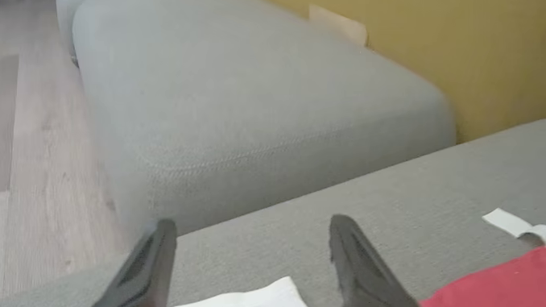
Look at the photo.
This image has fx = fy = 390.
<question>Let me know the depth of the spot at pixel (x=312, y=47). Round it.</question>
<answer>It's roughly 81 centimetres from the lens.</answer>
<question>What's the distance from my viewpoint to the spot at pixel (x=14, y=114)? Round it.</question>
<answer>Estimated at 137 centimetres.</answer>
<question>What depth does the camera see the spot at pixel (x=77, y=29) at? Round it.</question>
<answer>Depth: 119 centimetres.</answer>
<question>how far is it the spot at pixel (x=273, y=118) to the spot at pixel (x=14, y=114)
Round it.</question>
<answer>That's roughly 122 centimetres.</answer>
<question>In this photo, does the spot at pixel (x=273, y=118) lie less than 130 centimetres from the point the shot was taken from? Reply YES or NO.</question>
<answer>YES</answer>
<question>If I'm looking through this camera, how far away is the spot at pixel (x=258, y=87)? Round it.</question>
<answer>I'd estimate 65 centimetres.</answer>
